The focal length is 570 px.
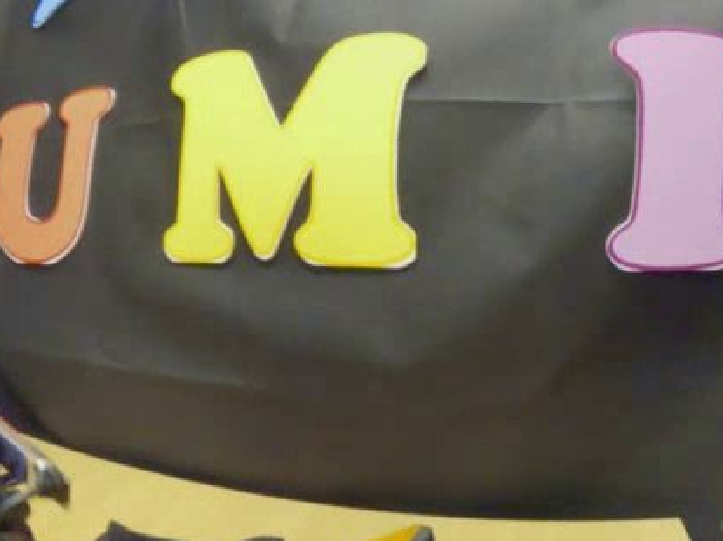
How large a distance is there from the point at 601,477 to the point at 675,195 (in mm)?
503

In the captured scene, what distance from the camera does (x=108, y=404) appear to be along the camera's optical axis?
984 millimetres

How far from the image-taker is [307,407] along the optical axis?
87.6cm

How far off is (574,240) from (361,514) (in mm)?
591

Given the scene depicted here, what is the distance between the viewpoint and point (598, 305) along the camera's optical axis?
72.1 centimetres

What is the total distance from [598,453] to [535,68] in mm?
659

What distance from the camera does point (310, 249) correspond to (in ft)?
2.770

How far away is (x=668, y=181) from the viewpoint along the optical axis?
26.10 inches

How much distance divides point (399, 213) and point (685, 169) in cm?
40.5

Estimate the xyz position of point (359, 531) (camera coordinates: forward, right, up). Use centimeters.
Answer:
(79.3, -3.3, -44.8)

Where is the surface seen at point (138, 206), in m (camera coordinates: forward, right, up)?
(0.935, -0.405, 0.127)

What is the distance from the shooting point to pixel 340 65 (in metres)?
0.812

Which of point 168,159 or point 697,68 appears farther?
point 168,159

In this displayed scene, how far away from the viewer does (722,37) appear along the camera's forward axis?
621 mm

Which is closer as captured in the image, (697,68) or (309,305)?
(697,68)

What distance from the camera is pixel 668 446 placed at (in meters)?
0.719

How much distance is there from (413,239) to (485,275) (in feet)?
0.386

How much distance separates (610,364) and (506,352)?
0.153 meters

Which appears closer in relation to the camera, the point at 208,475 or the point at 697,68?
the point at 697,68

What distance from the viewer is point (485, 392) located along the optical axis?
0.787 metres

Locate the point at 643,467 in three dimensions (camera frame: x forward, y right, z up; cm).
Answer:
(73.4, 41.6, -35.0)
